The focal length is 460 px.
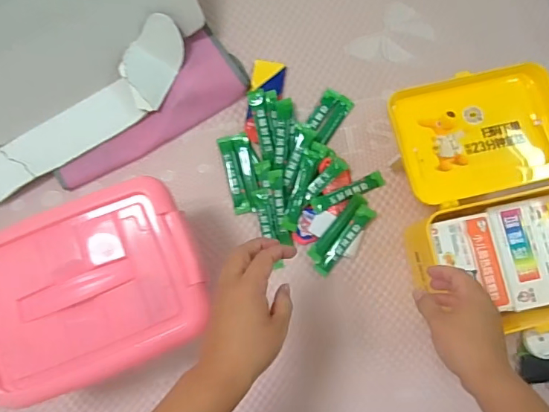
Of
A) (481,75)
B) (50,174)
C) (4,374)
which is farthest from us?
(50,174)

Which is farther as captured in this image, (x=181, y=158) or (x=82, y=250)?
(x=181, y=158)

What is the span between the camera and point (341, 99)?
2.299ft

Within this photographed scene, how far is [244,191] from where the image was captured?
68.4 centimetres

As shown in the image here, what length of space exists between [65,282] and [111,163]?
0.245 metres

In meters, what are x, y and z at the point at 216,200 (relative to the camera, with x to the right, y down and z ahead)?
(-0.088, -0.008, 0.685)

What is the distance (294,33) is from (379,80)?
0.155 meters

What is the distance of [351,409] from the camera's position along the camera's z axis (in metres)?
0.663

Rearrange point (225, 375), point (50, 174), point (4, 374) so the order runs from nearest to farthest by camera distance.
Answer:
point (225, 375)
point (4, 374)
point (50, 174)

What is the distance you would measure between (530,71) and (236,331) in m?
0.525

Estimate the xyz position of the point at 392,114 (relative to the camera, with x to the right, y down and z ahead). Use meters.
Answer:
(0.155, -0.121, 0.598)

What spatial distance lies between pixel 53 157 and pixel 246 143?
11.53 inches

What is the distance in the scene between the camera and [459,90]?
616 mm

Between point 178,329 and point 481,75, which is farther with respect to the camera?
point 481,75

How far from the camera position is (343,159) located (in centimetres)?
69.6

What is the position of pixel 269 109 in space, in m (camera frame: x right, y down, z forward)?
(-0.007, -0.142, 0.672)

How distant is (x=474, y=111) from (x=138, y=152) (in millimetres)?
486

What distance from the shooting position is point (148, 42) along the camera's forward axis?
2.189ft

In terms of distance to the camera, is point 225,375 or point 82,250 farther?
point 82,250

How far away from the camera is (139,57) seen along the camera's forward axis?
2.198ft

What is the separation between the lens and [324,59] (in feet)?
2.358

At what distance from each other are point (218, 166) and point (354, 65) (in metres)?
0.268

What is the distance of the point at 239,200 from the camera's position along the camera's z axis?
0.683 metres
